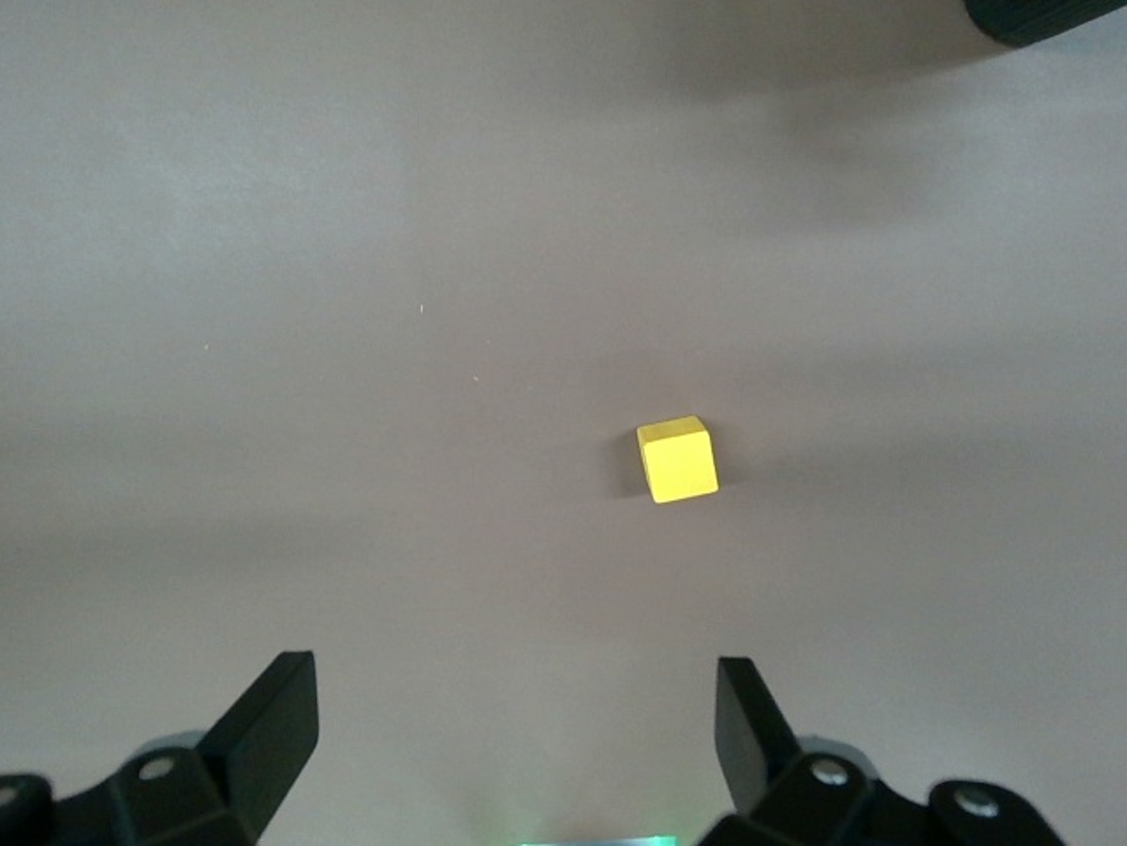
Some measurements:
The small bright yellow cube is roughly 5.1 centimetres across.
